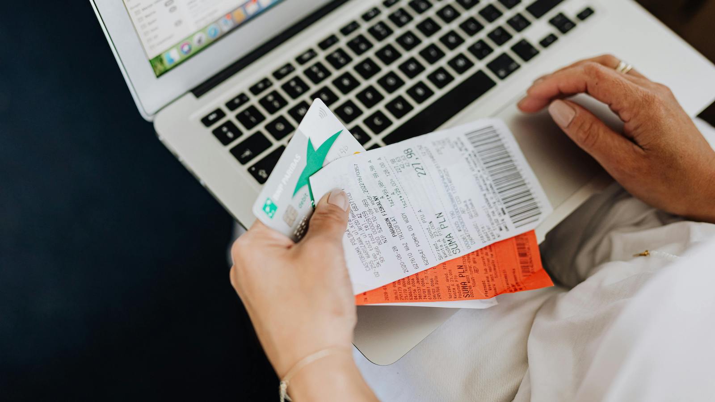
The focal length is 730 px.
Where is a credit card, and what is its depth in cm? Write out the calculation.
Pixel: (299, 167)
Opposite edges: (271, 228), (333, 115)
Size in pixels = sqrt((333 - 271)^2 + (228 - 115)^2) = 129 px
True size: about 7.5 cm
Depth = focal length * true size / size in pixels = 730 * 7.5 / 129 = 42.4 cm
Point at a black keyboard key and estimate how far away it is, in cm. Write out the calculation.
Pixel: (443, 108)
Opposite edges: (384, 142), (489, 78)
Size in pixels = sqrt((489 - 384)^2 + (142 - 78)^2) = 123 px
True size: about 9.4 cm
Depth = focal length * true size / size in pixels = 730 * 9.4 / 123 = 55.8 cm
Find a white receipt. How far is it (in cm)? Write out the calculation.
Pixel: (432, 200)
Opposite edges: (349, 226), (531, 170)
Size in pixels = sqrt((531 - 349)^2 + (226 - 170)^2) = 190 px
True size: about 12.6 cm
Depth = focal length * true size / size in pixels = 730 * 12.6 / 190 = 48.4 cm
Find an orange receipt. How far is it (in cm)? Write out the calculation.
Pixel: (470, 276)
Opposite edges: (355, 302), (540, 259)
Size in pixels = sqrt((540 - 355)^2 + (302 - 259)^2) = 190 px
True size: about 12.6 cm
Depth = focal length * true size / size in pixels = 730 * 12.6 / 190 = 48.4 cm
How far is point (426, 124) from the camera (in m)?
0.551
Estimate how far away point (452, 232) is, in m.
0.485
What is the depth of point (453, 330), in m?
0.511
